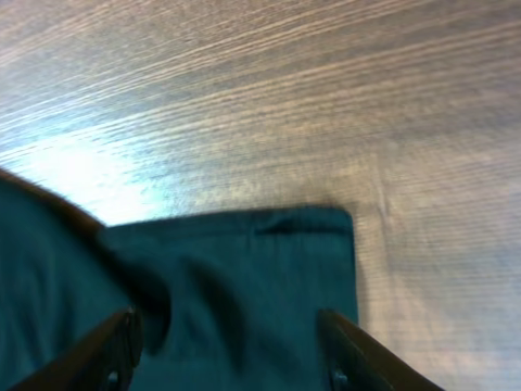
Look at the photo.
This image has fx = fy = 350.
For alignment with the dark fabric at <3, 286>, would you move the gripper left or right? left
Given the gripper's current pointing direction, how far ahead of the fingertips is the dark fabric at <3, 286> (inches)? 4.6 inches
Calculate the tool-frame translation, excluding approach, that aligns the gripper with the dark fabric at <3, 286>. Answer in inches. left: 6.0 inches, down: 3.3 inches
